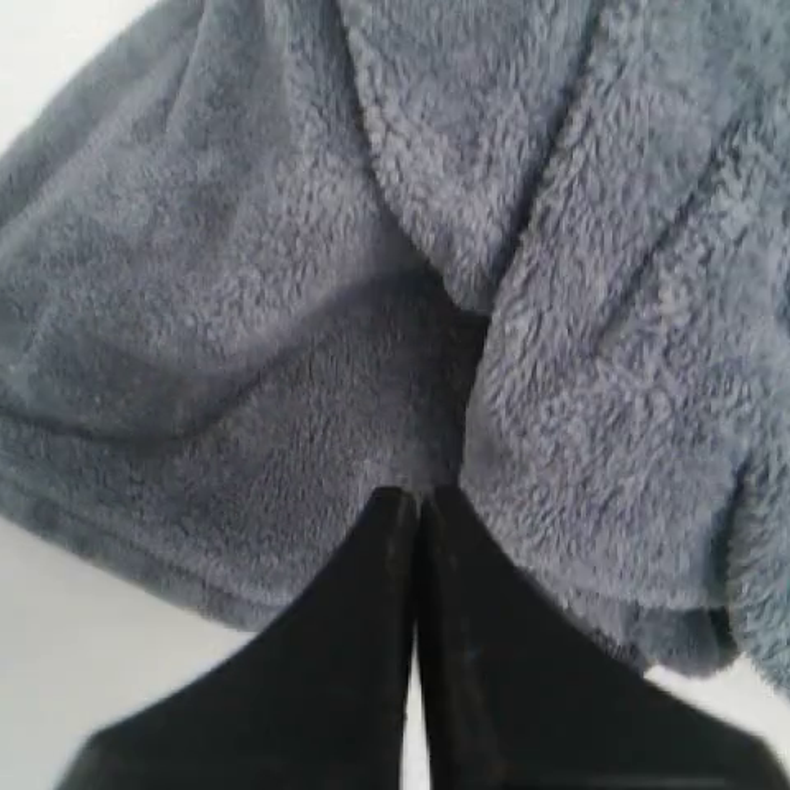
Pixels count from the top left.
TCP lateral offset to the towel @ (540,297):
26 millimetres to the right
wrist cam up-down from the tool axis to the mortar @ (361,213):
Can't see any mortar
